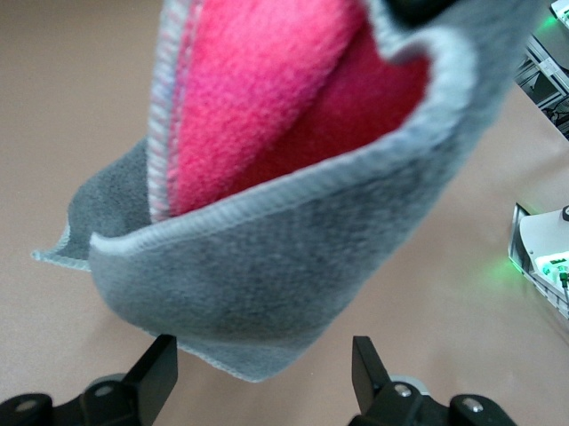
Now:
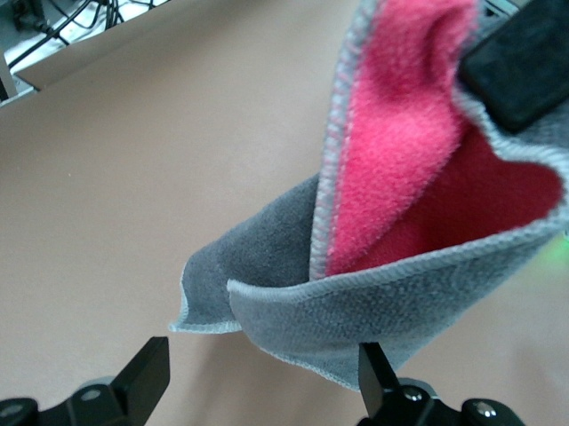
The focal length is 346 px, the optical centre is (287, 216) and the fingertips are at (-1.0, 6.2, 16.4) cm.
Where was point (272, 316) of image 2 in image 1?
[111, 274]
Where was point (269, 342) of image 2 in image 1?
[119, 310]
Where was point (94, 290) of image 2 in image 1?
out of view
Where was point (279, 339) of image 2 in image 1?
[125, 307]
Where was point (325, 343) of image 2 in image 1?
[176, 320]
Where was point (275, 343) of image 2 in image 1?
[124, 314]
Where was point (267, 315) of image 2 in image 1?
[107, 273]
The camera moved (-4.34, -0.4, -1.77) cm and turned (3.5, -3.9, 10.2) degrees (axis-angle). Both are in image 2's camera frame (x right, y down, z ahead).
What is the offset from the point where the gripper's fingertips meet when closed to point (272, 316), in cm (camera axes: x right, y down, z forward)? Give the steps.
Same point in image 1: (111, 274)
Lens distortion: small
With the camera's turn undone = (111, 274) rotated by (-3.5, 3.9, -10.2) degrees = (152, 322)
Disparity in x = 152 - 272 = -120 px
Pixels from centre = 152 - 287 = -135 px
Depth = (focal length · move right - pixels from centre · move ahead) / disparity = (346 · (-4.34) - (-135) · (-1.77)) / (-120) = (-1501.64 - 238.95) / (-120) = -1740.59 / (-120) = 14.5 cm
Right of the camera = (x - centre x) · depth / focal length = (272 - 287) · 14.5 / 346 = -0.6 cm
Down from the camera = (y - centre y) · depth / focal length = (316 - 216) · 14.5 / 346 = 4.2 cm
From the fingertips = (right, down, depth) - fingertips = (-0.6, 4.2, 14.5) - (-1.0, 6.2, 16.4) = (0.4, -2.0, -1.9) cm
Would closing now pinch that exact spot? no
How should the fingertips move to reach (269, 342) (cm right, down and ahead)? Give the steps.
Same point in image 1: (119, 310)
Lens distortion: small
With the camera's turn undone = (119, 310) rotated by (-3.5, 3.9, -10.2) degrees = (165, 356)
Disparity in x = 165 - 269 = -104 px
Pixels from centre = 165 - 287 = -122 px
Depth = (focal length · move right - pixels from centre · move ahead) / disparity = (346 · (-4.34) - (-122) · (-1.77)) / (-104) = (-1501.64 - 215.94) / (-104) = -1717.58 / (-104) = 16.5 cm
Right of the camera = (x - centre x) · depth / focal length = (269 - 287) · 16.5 / 346 = -0.9 cm
Down from the camera = (y - centre y) · depth / focal length = (342 - 216) · 16.5 / 346 = 6.0 cm
From the fingertips = (right, down, depth) - fingertips = (-0.9, 6.0, 16.5) - (-1.0, 6.2, 16.4) = (0.1, -0.2, 0.1) cm
Would closing now pinch that exact spot? yes
